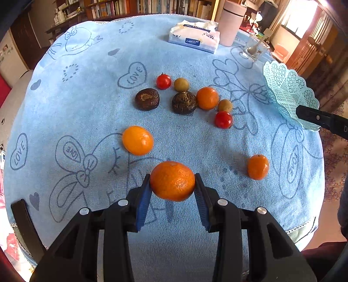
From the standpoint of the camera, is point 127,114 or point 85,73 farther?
point 85,73

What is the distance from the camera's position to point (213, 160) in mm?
188

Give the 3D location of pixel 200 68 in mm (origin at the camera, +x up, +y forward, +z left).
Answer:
(160, 250, -58)

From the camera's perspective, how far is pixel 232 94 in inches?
9.23

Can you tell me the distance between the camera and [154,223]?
0.149m

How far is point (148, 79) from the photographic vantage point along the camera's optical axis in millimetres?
231

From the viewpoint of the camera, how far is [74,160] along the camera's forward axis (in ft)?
0.550

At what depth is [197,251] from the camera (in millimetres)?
136

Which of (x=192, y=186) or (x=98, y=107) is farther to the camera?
(x=98, y=107)

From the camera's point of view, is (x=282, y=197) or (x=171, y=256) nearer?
(x=171, y=256)

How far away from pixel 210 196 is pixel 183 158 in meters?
0.103

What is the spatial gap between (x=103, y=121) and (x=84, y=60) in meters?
0.220

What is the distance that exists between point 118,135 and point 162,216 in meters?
0.131

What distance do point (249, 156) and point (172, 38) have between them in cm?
32.4

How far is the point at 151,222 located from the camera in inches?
5.86

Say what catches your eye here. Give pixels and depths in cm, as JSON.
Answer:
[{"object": "orange mandarin", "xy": [172, 181], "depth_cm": 9.4}, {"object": "blue cloth", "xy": [87, 108], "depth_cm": 20.0}]

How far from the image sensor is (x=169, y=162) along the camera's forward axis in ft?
0.348

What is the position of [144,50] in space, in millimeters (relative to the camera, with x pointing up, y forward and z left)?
(223, 260, 67)
